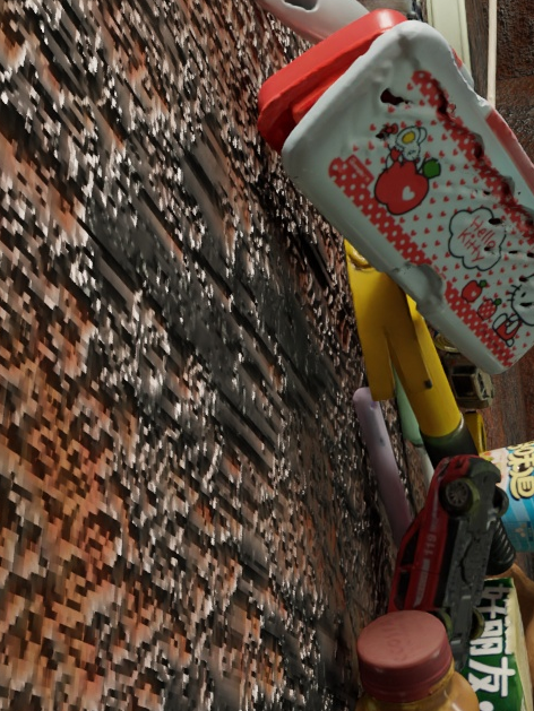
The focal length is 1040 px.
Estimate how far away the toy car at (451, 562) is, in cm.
55.7
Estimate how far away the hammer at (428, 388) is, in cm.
62.5
